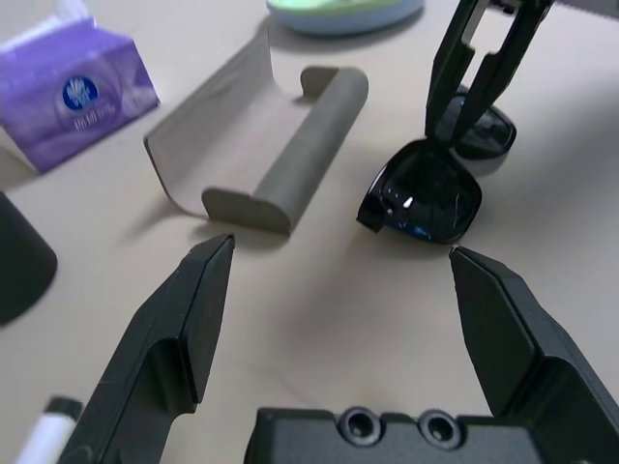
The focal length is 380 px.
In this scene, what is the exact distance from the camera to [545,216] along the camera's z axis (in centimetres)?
20.7

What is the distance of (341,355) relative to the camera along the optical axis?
16.9 centimetres

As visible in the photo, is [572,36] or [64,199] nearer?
[64,199]

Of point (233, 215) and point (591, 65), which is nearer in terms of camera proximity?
point (233, 215)

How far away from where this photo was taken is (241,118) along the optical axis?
0.966 ft

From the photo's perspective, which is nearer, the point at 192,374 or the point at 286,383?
the point at 192,374

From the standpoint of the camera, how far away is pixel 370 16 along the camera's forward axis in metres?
0.376

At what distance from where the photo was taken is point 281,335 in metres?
0.179

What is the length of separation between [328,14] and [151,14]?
1.012 ft

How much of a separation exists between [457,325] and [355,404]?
0.059m

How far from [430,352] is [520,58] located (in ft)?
0.513

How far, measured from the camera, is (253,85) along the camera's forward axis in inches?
11.78

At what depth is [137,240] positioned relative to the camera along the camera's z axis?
235 millimetres

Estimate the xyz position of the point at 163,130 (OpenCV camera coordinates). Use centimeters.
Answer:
(-8.4, -6.1, 21.9)

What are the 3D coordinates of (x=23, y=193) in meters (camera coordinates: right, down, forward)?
(-0.216, -0.030, 0.284)

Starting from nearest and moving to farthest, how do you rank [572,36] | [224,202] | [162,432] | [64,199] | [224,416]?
[162,432], [224,416], [224,202], [64,199], [572,36]

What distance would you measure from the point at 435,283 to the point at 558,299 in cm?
5.5

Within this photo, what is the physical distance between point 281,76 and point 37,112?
0.203 meters

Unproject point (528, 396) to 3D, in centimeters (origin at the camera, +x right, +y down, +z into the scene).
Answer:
(4.8, 3.6, 8.2)

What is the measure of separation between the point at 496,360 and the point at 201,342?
7.3 cm

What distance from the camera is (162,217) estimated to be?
0.809 feet

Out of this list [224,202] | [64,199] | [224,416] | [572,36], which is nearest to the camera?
[224,416]

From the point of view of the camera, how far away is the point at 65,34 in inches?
12.02
